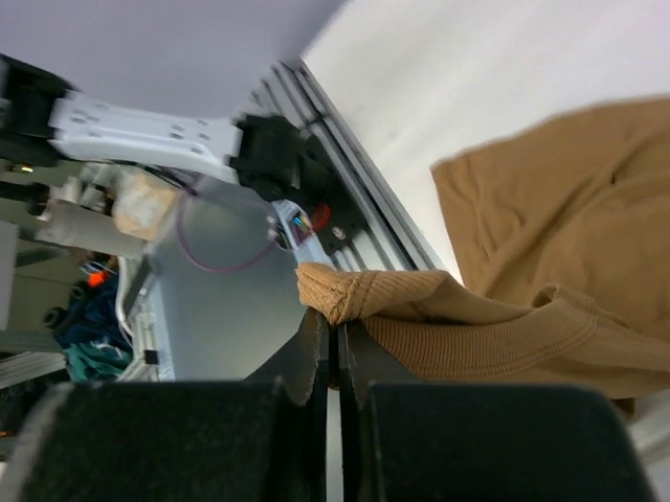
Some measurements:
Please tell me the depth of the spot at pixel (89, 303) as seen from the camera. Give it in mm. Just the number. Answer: 1260
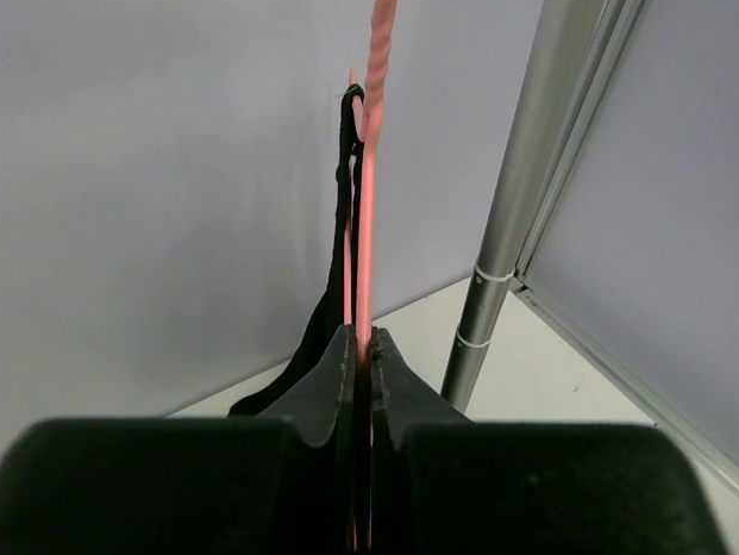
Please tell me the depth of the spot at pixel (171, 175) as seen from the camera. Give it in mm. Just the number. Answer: 341
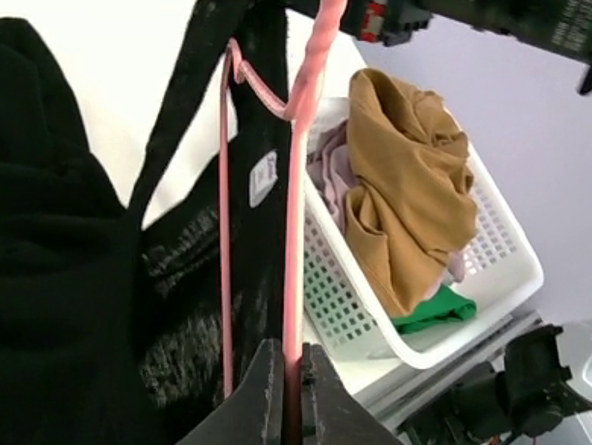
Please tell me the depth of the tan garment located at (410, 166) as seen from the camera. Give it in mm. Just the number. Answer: 531
